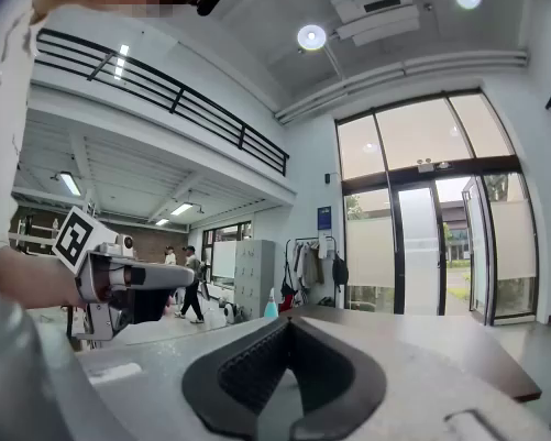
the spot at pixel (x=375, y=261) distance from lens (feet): 8.2
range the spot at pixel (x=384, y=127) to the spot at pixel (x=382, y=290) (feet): 10.3
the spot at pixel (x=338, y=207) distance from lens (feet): 9.3
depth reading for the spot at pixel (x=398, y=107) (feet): 8.5
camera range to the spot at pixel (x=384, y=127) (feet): 9.0
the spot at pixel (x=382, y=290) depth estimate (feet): 7.5
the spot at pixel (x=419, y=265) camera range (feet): 6.5
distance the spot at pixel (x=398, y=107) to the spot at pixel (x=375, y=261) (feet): 10.4
